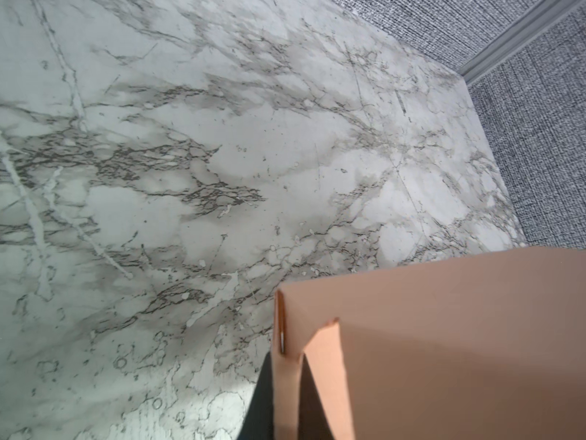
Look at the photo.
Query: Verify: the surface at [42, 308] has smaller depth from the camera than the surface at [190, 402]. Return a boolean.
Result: true
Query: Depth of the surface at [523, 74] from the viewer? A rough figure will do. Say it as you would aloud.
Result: fifty-six centimetres
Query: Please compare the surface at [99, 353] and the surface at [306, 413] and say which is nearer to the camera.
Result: the surface at [306, 413]
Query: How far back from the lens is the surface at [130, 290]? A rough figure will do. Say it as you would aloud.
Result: fifteen centimetres
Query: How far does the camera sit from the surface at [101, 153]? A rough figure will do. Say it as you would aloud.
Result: sixteen centimetres
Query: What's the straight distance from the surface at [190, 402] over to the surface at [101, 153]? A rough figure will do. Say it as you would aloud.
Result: sixteen centimetres
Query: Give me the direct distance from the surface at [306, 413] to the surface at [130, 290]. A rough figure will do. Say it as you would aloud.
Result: thirteen centimetres
